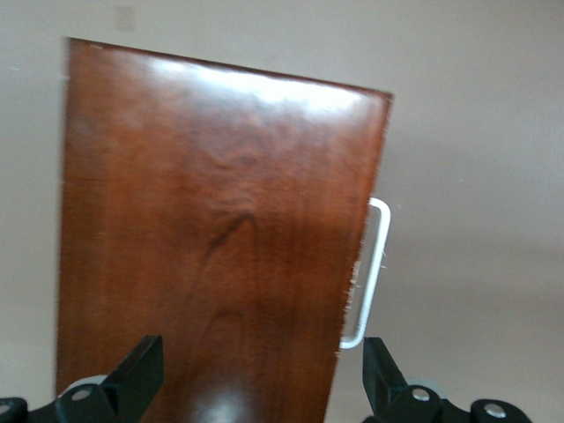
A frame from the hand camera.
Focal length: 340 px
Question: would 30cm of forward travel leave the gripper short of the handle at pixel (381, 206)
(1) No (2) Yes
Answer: 1

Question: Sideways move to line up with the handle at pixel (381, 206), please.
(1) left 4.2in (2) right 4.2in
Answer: 2

